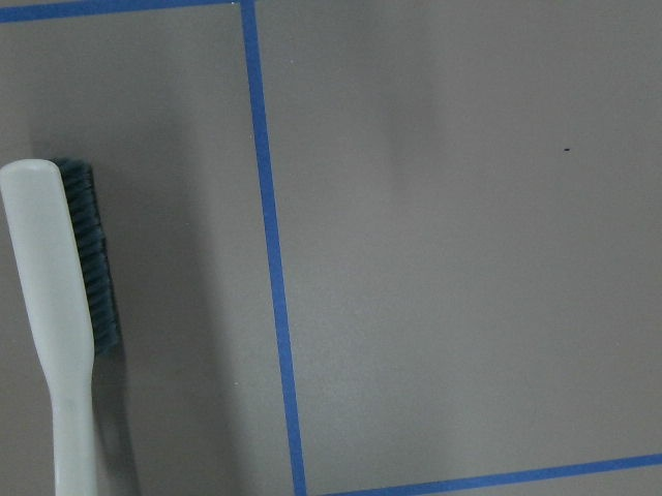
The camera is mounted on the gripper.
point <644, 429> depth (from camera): 399 mm.
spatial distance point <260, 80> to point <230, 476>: 313 mm.
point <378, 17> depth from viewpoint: 345 mm.
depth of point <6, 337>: 365 mm.
